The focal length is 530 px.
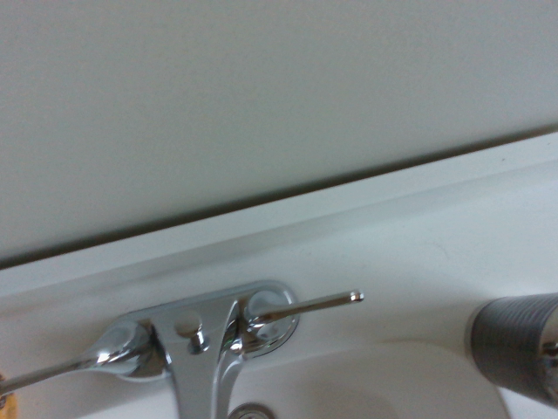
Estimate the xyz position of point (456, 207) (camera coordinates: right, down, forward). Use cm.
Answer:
(13.3, 0.2, 40.0)

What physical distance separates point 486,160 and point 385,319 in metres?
0.14

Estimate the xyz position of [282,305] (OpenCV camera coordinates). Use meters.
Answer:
(0.001, 0.071, 0.372)

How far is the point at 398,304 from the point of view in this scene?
397 millimetres

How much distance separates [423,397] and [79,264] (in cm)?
26.0

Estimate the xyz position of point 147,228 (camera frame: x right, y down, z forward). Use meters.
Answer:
(-0.097, 0.017, 0.389)

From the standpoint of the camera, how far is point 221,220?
36.1cm

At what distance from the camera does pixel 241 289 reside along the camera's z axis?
0.39m

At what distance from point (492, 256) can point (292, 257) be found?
0.491 ft

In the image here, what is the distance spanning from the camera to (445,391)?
0.39 meters

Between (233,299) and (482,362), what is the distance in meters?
0.18

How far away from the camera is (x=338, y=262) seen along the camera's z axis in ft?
1.31

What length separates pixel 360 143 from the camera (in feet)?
1.23

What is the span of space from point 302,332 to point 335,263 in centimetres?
5.7

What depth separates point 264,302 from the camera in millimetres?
370

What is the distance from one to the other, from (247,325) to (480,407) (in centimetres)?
17.9

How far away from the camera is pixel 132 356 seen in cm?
34.2

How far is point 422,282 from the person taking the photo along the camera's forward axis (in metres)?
0.40
